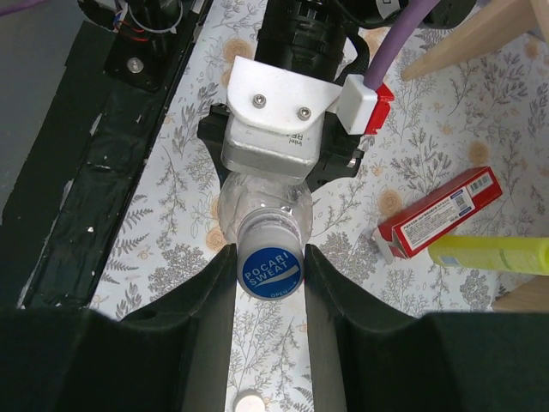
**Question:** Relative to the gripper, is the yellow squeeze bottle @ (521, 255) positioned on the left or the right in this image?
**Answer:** right

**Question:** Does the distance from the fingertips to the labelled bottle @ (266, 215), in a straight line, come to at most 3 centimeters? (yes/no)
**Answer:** Yes

